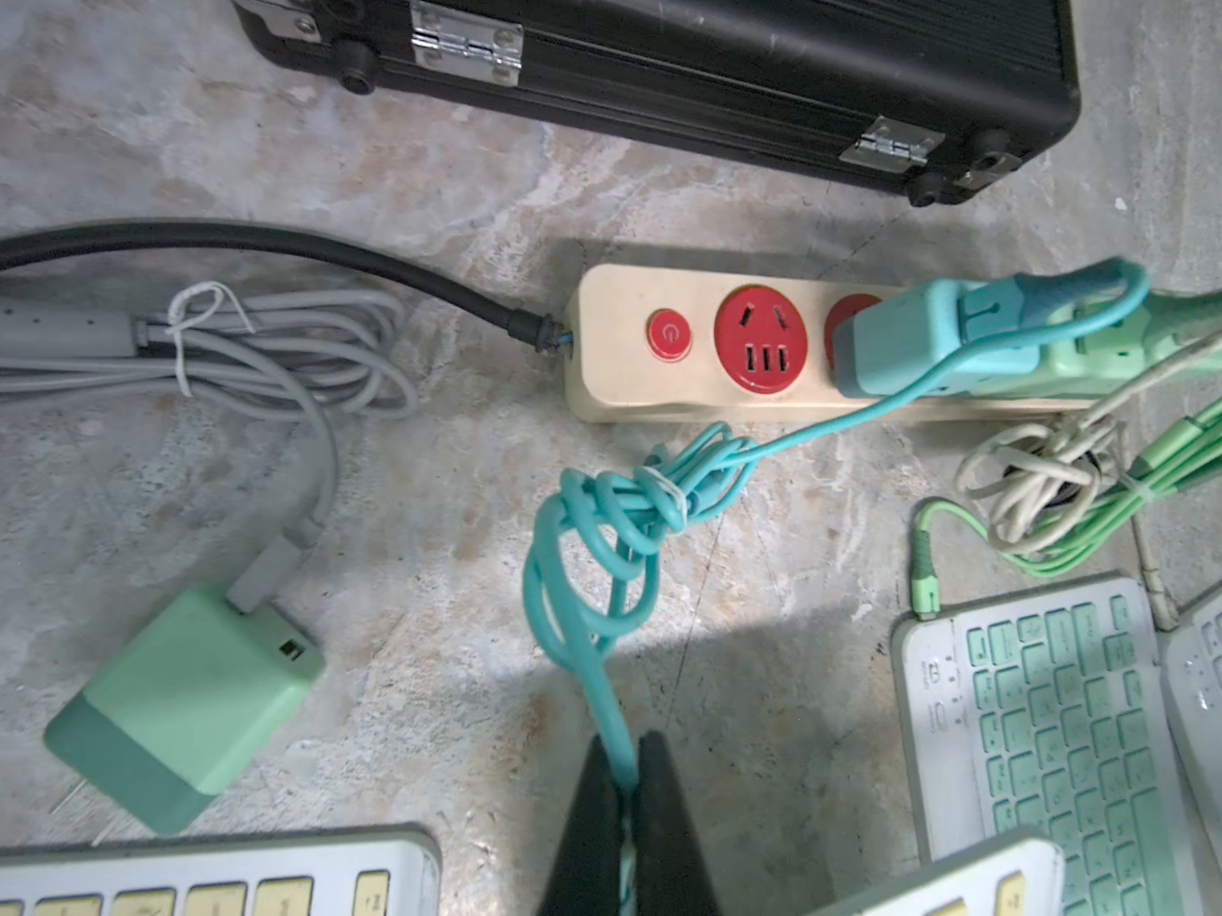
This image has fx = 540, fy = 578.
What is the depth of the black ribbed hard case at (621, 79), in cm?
19.3
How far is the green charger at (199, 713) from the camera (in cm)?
13.2
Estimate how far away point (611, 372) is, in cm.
17.8
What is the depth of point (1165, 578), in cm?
27.8
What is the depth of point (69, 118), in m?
0.167
